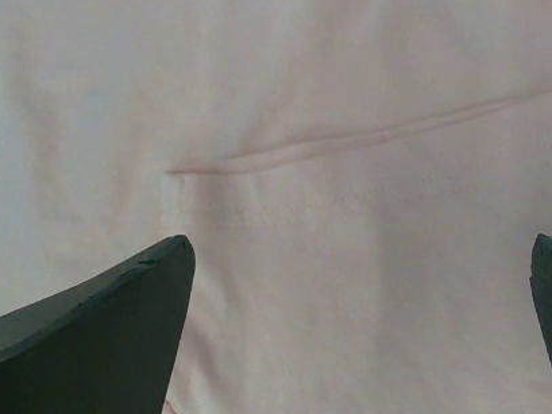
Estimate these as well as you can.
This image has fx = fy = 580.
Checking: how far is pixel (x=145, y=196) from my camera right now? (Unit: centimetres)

27.4 centimetres

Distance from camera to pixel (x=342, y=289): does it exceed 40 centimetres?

no

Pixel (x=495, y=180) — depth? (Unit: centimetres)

22.5 centimetres

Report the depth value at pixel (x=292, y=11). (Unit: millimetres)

259 millimetres

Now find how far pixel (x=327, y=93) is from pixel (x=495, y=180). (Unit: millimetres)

81 millimetres

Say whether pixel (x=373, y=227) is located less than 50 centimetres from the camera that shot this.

yes

